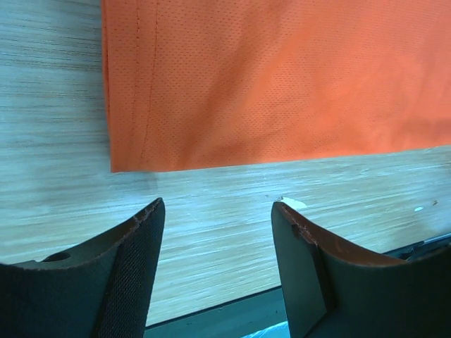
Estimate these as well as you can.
Give me the fingertip distance to the orange cloth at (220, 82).
63 millimeters
